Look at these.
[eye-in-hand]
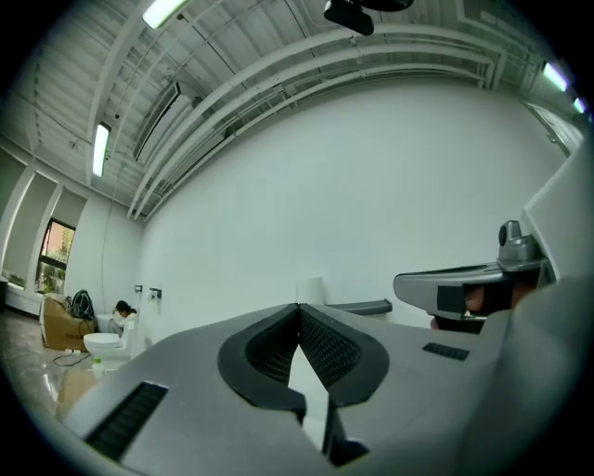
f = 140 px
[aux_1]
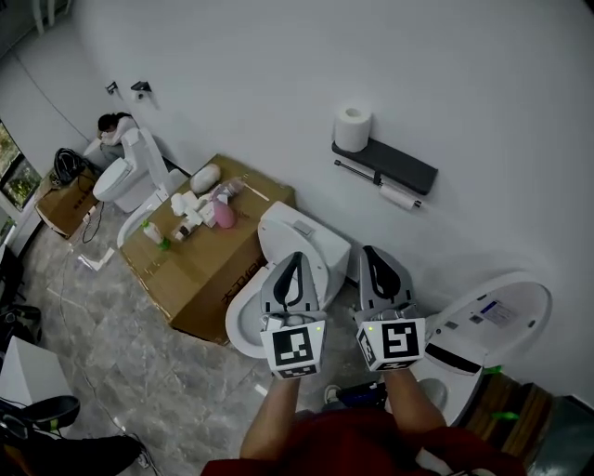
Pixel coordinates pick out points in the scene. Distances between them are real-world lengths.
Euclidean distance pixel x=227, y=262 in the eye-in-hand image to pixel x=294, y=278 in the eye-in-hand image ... 45 centimetres
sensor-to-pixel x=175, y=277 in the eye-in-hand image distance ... 104 centimetres
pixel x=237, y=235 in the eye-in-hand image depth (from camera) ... 81 centimetres
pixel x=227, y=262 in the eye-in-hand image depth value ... 78 centimetres
